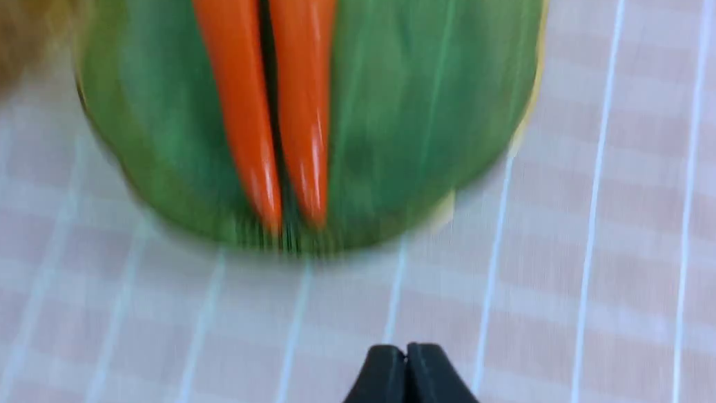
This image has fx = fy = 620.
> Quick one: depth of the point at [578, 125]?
0.341 m
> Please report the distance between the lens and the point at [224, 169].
0.338 m
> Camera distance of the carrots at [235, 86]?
0.327 m
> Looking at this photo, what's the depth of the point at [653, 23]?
0.352 m
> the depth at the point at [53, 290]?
0.343 m
